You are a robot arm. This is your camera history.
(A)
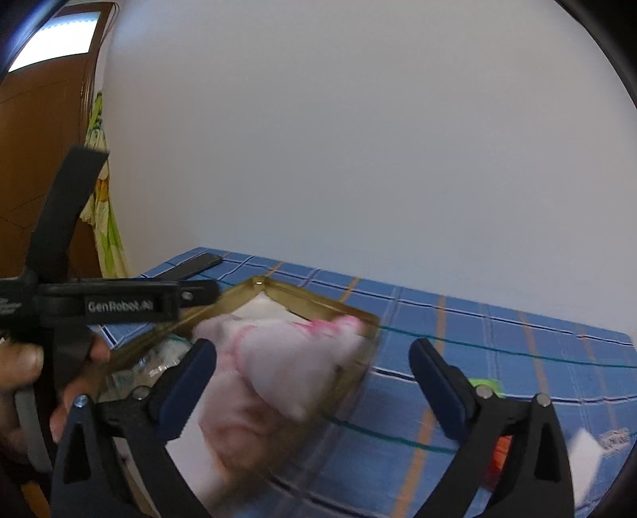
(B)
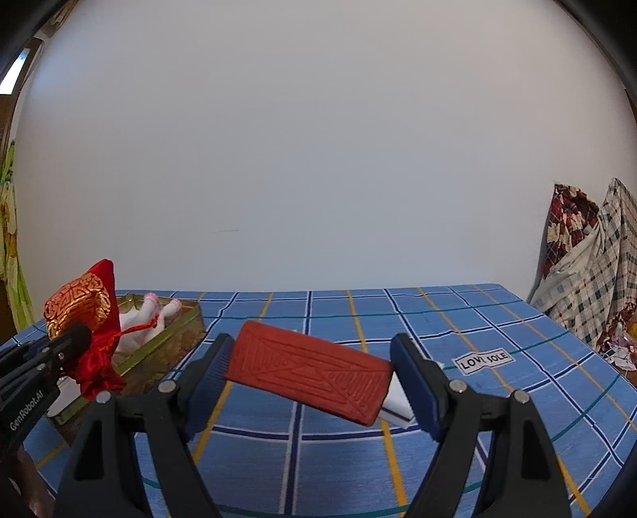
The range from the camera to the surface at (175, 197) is 18 inches.
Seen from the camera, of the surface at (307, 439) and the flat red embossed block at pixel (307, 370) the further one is the surface at (307, 439).
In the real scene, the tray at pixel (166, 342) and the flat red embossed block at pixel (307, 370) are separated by 9 inches, point to point.
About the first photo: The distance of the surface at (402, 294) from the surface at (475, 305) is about 6 inches.
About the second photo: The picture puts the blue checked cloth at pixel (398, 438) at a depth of 6 inches.
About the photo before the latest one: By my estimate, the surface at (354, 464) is 6 inches from the camera.
